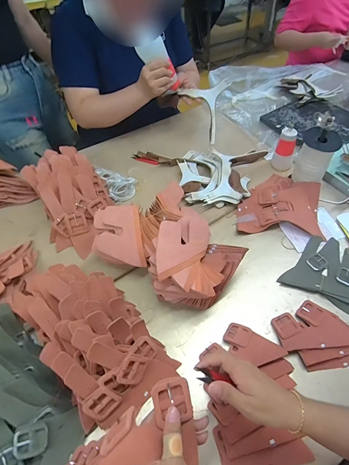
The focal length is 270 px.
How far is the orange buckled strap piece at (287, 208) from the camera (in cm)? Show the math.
Edge pixels: (237, 207), (317, 207)
Physical size ≈ 22.7 cm
Size in pixels = 317 - 237 = 80 px
Distance from the camera = focal length × physical size / size in pixels = 270 × 22.7 / 80 = 76.6 cm
